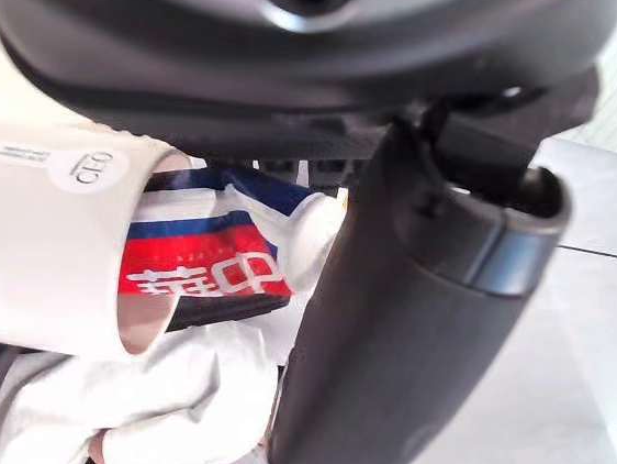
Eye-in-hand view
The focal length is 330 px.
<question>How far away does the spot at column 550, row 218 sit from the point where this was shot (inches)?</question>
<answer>Close to 1.9 in.</answer>
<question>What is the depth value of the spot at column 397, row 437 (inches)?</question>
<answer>2.5 in.</answer>
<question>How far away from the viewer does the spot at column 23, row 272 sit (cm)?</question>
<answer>9.7 cm from the camera.</answer>
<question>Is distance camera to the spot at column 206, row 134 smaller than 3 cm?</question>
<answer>No.</answer>
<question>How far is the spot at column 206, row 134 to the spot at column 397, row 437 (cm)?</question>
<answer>The distance is about 6.8 cm.</answer>
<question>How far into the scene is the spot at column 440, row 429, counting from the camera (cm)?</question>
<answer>Its depth is about 6.3 cm.</answer>
